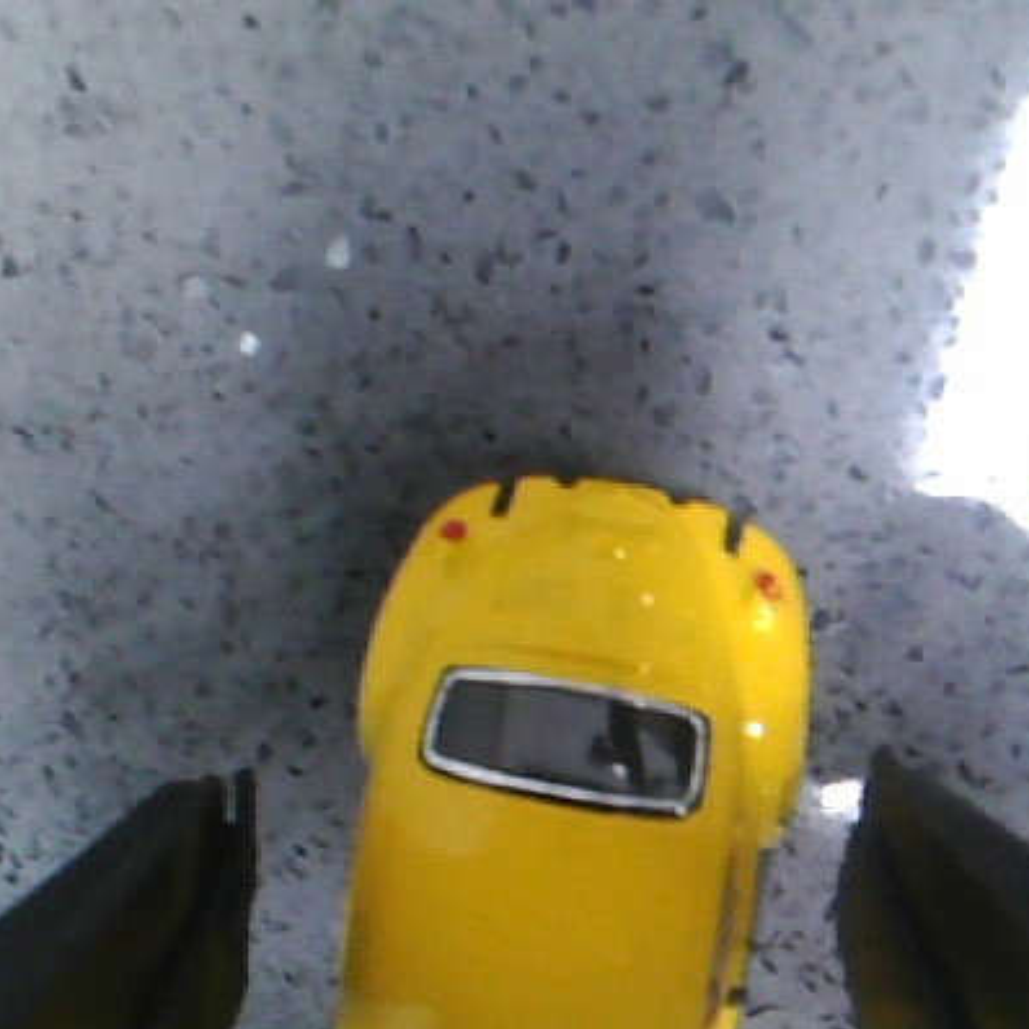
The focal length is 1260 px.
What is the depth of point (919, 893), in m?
0.10
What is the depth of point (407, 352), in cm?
14.5
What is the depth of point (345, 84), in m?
0.14
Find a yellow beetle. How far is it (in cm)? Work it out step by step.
Position in the image: (585, 696)
Opposite edges: (359, 848), (754, 898)
Apparent size = √((754 - 359)² + (898 - 848)²) = 398 px
Physical size ≈ 3.8 cm
Depth = focal length · physical size / apparent size = 1260 · 3.8 / 398 = 12.0 cm
